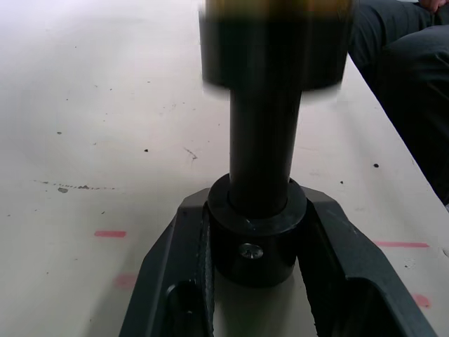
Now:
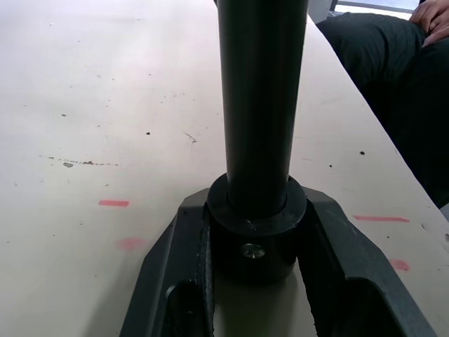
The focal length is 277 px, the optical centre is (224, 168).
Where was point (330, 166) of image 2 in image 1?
[341, 182]
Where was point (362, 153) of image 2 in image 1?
[376, 165]
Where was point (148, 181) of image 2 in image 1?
[146, 207]
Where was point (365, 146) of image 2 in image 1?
[379, 157]
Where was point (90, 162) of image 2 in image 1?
[86, 186]
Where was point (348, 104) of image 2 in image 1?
[360, 107]
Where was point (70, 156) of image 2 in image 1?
[65, 180]
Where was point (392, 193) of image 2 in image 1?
[410, 213]
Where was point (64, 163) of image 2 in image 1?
[58, 189]
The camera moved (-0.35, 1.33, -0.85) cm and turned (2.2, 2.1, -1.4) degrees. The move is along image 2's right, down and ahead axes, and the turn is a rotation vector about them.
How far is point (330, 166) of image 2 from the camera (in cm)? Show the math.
Same point in image 1: (341, 182)
Lens distortion: small
Corrected for the turn = (341, 182) rotated by (-2.2, -2.1, 1.4) degrees = (329, 195)
Shift in y = 195 - 166 = 29 px
Pixels from centre = 195 - 168 = 27 px
Depth = (focal length * move down - pixels from centre * move ahead) / shift = (277 * 1.33 - 27 * (-0.85)) / 29 = (368.41 - (-22.95)) / 29 = 391.36 / 29 = 13.5 cm
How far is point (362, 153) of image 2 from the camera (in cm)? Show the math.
Same point in image 1: (376, 165)
Lens distortion: small
Corrected for the turn = (376, 165) rotated by (-2.2, -2.1, 1.4) degrees = (363, 179)
Shift in y = 179 - 153 = 26 px
Pixels from centre = 179 - 168 = 11 px
Depth = (focal length * move down - pixels from centre * move ahead) / shift = (277 * 1.33 - 11 * (-0.85)) / 26 = (368.41 - (-9.35)) / 26 = 377.76 / 26 = 14.5 cm
